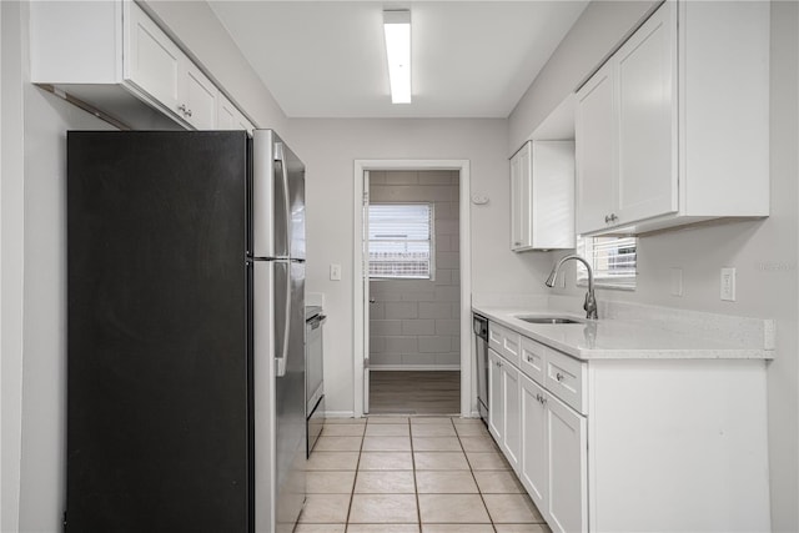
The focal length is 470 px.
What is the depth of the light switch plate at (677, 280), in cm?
202.9
